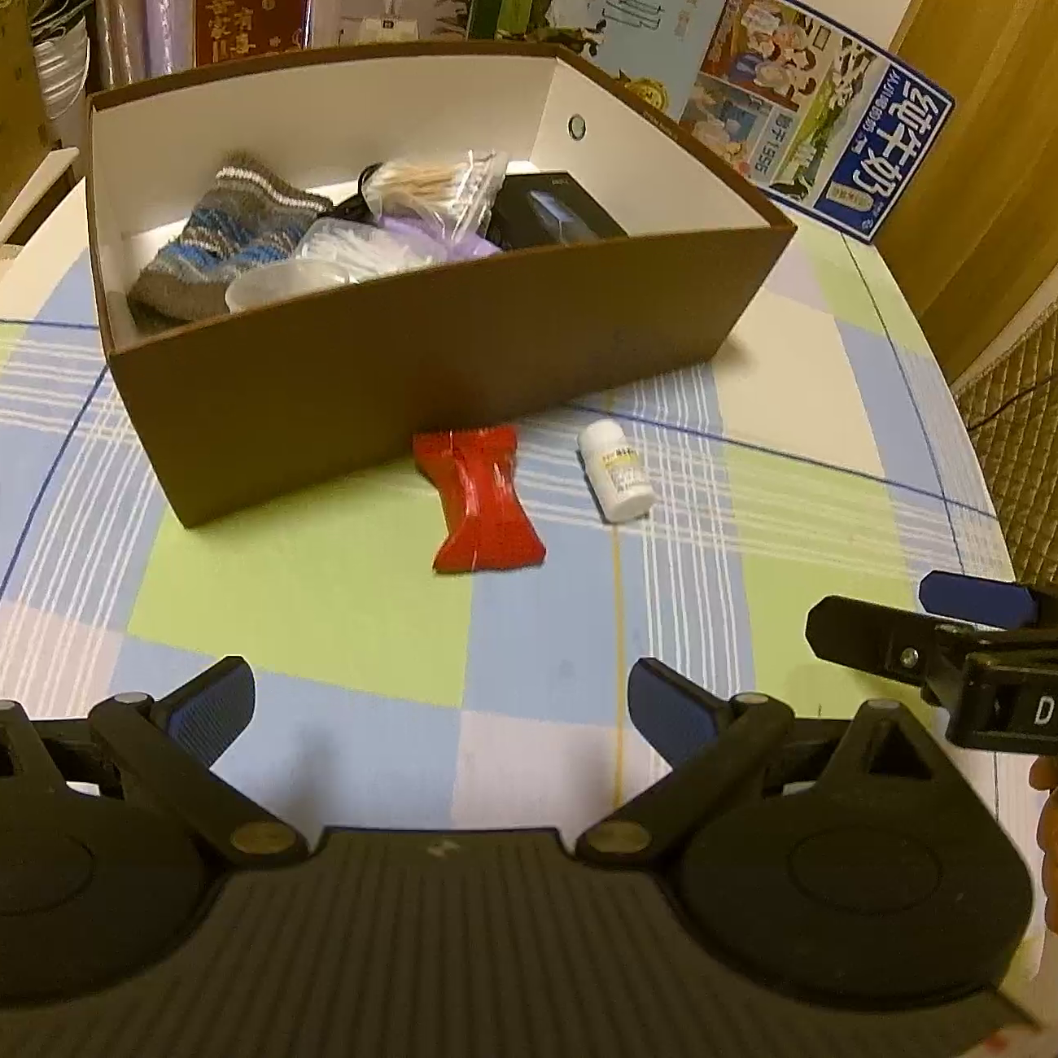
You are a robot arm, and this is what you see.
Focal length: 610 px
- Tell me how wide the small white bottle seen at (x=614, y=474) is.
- 0.029 metres
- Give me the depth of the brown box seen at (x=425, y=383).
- 0.251 metres
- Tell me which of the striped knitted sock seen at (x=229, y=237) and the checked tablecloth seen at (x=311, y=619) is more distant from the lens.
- The striped knitted sock
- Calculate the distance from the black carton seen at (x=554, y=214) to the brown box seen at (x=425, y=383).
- 0.182 metres
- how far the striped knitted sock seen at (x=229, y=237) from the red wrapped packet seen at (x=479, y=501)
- 0.227 metres
